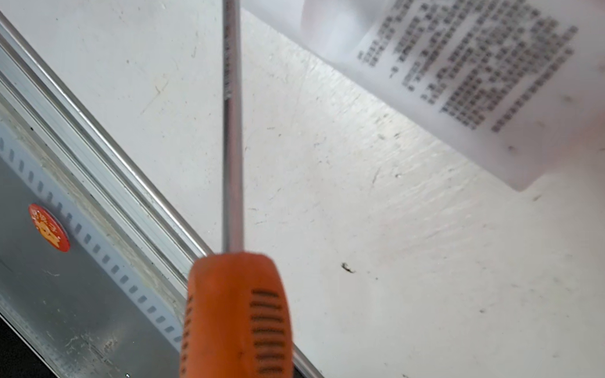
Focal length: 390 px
Q: the camera and the screwdriver @ (236,332) less than 100 mm apart?
A: Yes
Q: What's the depth of pixel (322,342) in this frame? (in millimeters)
A: ~239 mm
Q: Which object, pixel (532,0) or pixel (164,310), has more distance to the camera?
A: Pixel (164,310)
Q: From where the camera sits, does pixel (355,126) lie nearer than pixel (67,200)?
A: Yes
Q: Please report the distance between the lens and pixel (203,194). (in millimeters)
A: ~215 mm
Q: From where this photo was taken, how far away is pixel (542,139)? (in millimeters)
A: ~120 mm
Q: Q: distance between the screwdriver @ (236,332) and pixel (355,126)? (in millimeters)
A: ~107 mm
